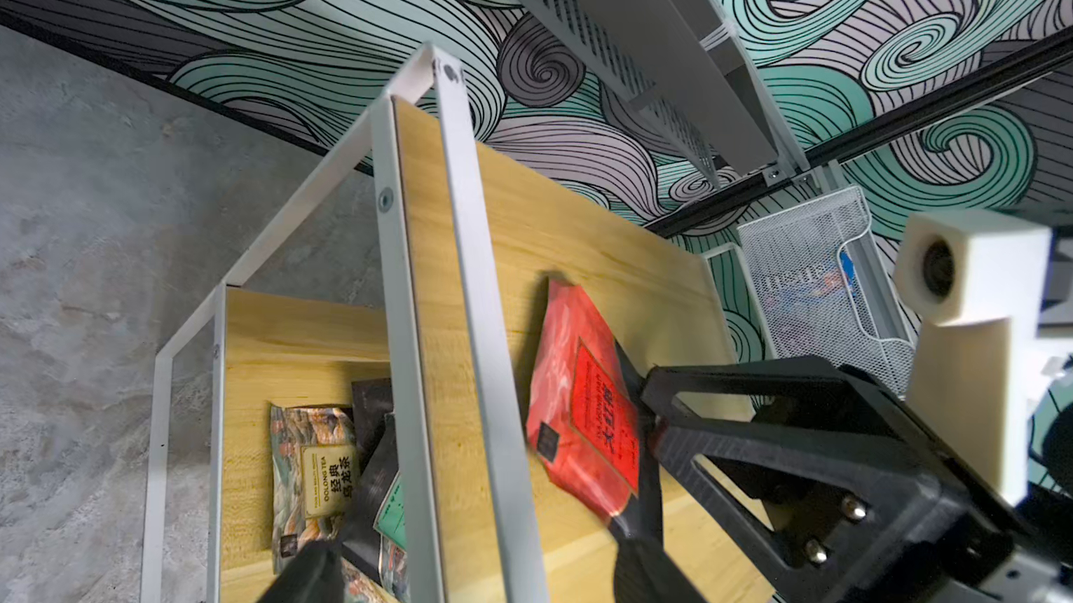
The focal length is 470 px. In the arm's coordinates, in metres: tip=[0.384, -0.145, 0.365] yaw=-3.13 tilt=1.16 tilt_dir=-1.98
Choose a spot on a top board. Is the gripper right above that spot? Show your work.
Top board: at (580, 223)
Where the gripper would land: (116, 577)
Error right in the image: about 0.087 m
Error up in the image: about 0.138 m
Image right, in the arm's axes = (cos(yaw), sin(yaw)) = (cos(-3.13), sin(-3.13)) = (-1.000, -0.012)
Image up, in the arm's axes = (-sin(yaw), cos(yaw)) = (0.012, -1.000)
Move = error right * image right + error up * image up = 0.087 * (-1.000, -0.012) + 0.138 * (0.012, -1.000) = (-0.085, -0.139) m
Target = tip + move = (0.384, -0.145) + (-0.085, -0.139) = (0.299, -0.284) m
Distance to move = sqrt((-0.085)^2 + (-0.139)^2) = 0.163 m
Lined up (within 0.02 m)? 0.163 >= 0.02, so no
